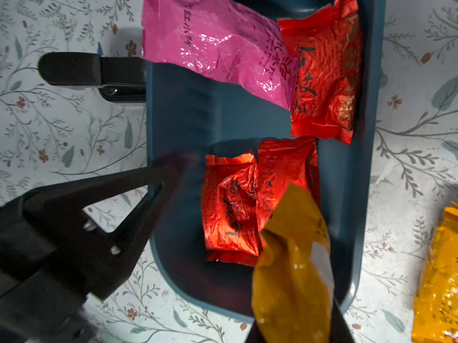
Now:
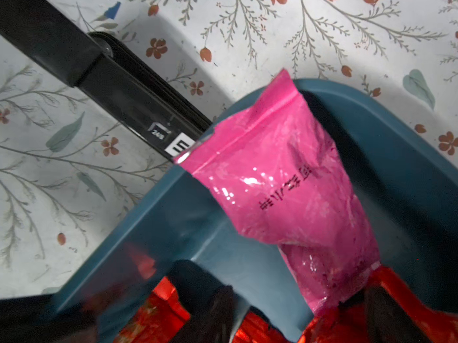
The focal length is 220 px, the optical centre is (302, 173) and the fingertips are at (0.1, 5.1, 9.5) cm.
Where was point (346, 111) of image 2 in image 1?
out of view
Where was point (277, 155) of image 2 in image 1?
[171, 8]
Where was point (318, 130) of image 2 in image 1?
out of view
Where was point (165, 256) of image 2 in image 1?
[200, 142]
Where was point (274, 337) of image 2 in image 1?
[281, 142]
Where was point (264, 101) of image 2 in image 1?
out of view
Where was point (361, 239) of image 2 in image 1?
[260, 25]
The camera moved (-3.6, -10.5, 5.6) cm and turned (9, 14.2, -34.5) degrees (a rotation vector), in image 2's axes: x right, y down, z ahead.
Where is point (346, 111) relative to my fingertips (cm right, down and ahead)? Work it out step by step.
Match in image 1: out of view, so can't triangulate
Estimated depth ≈ 10.2 cm
Right of the camera ≈ 2.0 cm
Down from the camera ≈ -2.7 cm
From the fingertips = (right, down, depth) - fingertips = (2.0, -2.7, 10.2) - (0.1, 5.1, 9.5) = (1.9, -7.8, 0.7) cm
Between the fingers? no
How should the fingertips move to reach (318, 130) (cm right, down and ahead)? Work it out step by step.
Match in image 1: out of view, so can't triangulate
Estimated depth ≈ 9.1 cm
Right of the camera ≈ 0.6 cm
Down from the camera ≈ -1.6 cm
From the fingertips = (right, down, depth) - fingertips = (0.6, -1.6, 9.1) - (0.1, 5.1, 9.5) = (0.5, -6.7, -0.4) cm
Between the fingers? no
